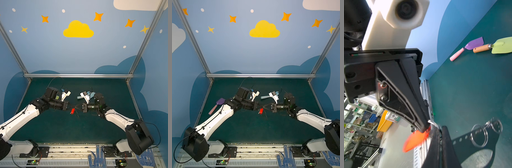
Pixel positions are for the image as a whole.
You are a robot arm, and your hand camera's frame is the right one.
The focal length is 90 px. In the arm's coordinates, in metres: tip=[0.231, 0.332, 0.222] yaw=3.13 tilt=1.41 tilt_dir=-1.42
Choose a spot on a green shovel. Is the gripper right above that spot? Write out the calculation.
Green shovel: pixel (507, 44)
Spot straight below the gripper: (509, 163)
Error right in the picture: about 0.158 m (as if seen from straight overhead; perspective puts the point's pixel left of the landing spot)
Error up in the picture: about 0.283 m
Picture right, in the arm's axes = (cos(yaw), sin(yaw)) = (cos(3.13), sin(3.13)) = (-1.000, 0.012)
Picture up, in the arm's axes = (-sin(yaw), cos(yaw)) = (-0.012, -1.000)
Move = error right * picture right + error up * picture up = 0.158 * (-1.000, 0.012) + 0.283 * (-0.012, -1.000) = (-0.161, -0.281) m
Goal = tip + move = (0.231, 0.332) + (-0.161, -0.281) = (0.070, 0.051) m
Length of the move = sqrt((-0.161)^2 + (-0.281)^2) = 0.324 m
Lined up (within 0.02 m)? 0.324 >= 0.02, so no
